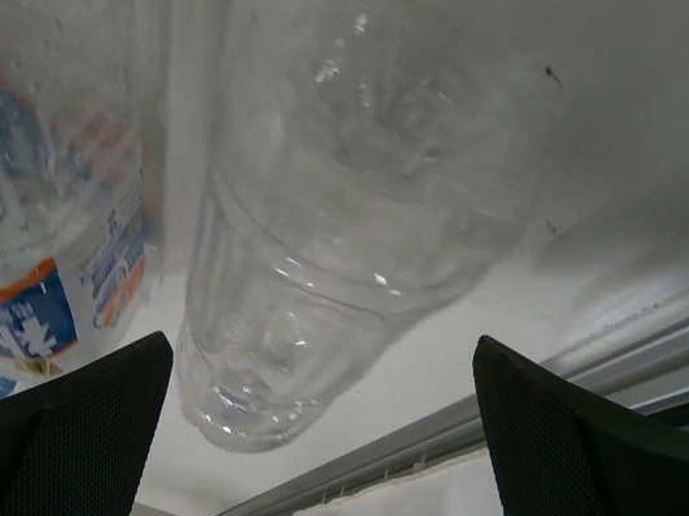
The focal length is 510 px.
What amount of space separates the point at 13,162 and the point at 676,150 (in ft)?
0.546

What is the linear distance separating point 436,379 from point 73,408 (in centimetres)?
17.9

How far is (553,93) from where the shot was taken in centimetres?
11.9

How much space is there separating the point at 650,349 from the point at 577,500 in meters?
0.132

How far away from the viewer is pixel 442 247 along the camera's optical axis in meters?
0.169

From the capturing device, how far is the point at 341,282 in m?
0.197

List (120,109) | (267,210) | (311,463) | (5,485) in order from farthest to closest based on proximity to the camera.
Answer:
(311,463)
(267,210)
(120,109)
(5,485)

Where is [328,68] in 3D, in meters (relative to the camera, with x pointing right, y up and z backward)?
(-0.004, 0.046, -0.127)

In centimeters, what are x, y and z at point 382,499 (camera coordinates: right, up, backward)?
(3.2, -20.6, -42.5)

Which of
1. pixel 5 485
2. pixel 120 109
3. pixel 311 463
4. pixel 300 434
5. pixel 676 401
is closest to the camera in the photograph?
pixel 5 485

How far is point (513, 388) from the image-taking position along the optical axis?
11.5 cm

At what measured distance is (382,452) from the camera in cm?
35.1

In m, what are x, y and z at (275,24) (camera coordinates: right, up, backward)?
(-0.016, 0.054, -0.122)

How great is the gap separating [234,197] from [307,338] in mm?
91

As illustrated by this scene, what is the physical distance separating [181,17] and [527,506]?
0.136 m

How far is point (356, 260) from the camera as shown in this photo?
18.5 centimetres

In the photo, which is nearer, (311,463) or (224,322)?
(224,322)

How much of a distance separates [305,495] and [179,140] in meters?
0.451

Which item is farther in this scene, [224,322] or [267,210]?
[224,322]

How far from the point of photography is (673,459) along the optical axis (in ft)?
0.200

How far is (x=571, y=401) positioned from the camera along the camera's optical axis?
0.093 metres

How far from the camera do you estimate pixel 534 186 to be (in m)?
0.140

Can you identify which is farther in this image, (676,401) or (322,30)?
(676,401)
